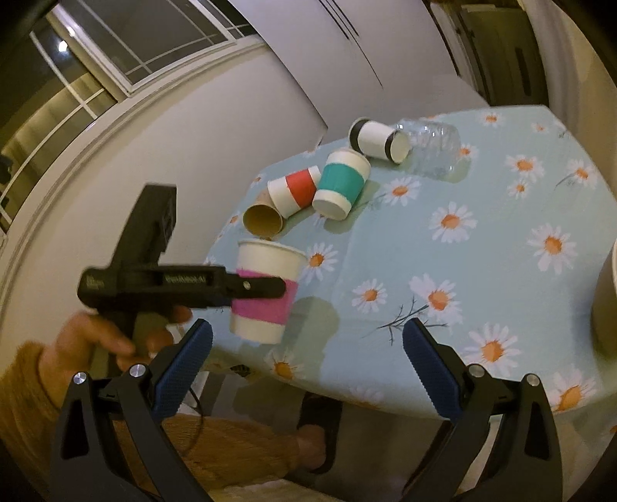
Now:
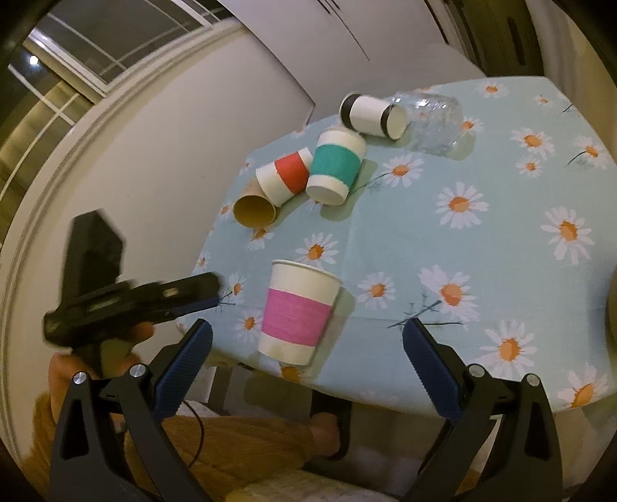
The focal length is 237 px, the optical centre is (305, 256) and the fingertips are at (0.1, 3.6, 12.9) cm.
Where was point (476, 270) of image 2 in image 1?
[462, 278]
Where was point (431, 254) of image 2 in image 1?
[422, 264]
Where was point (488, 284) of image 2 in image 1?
[473, 291]
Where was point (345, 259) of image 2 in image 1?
[343, 267]
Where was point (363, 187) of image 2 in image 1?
[364, 204]
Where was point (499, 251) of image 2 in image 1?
[485, 262]
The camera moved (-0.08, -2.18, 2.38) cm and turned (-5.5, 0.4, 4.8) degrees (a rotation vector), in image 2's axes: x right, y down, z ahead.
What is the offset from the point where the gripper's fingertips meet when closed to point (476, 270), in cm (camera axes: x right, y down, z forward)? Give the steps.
In image 1: (462, 278)
Lens distortion: large, but it mostly cancels out here
Corrected for the turn = (462, 278) rotated by (5.5, -0.4, -4.8) degrees = (460, 242)
Disparity in y = 242 - 270 = -28 px
Pixels from centre = 242 - 256 = -14 px
Depth = (focal length · move down - pixels from centre · move ahead) / disparity = (237 · (-2.18) - (-14) · 2.38) / (-28) = (-516.66 - (-33.32)) / (-28) = -483.34 / (-28) = 17.3 cm
Right of the camera ≈ 15.4 cm
Down from the camera ≈ 1.2 cm
From the fingertips = (right, down, depth) - fingertips = (15.4, 1.2, 17.3) - (0.1, 3.6, 12.9) = (15.3, -2.4, 4.4) cm
Between the fingers? no
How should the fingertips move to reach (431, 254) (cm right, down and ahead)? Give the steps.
In image 1: (422, 264)
Lens distortion: large, but it mostly cancels out here
Corrected for the turn = (422, 264) rotated by (5.5, -0.4, -4.8) degrees = (420, 232)
Disparity in y = 232 - 254 = -22 px
Pixels from centre = 232 - 256 = -24 px
Depth = (focal length · move down - pixels from centre · move ahead) / disparity = (237 · (-2.18) - (-24) · 2.38) / (-22) = (-516.66 - (-57.12)) / (-22) = -459.54 / (-22) = 20.9 cm
Right of the camera ≈ 12.4 cm
Down from the camera ≈ -0.2 cm
From the fingertips = (right, down, depth) - fingertips = (12.4, -0.2, 20.9) - (0.1, 3.6, 12.9) = (12.3, -3.8, 8.0) cm
Between the fingers? no
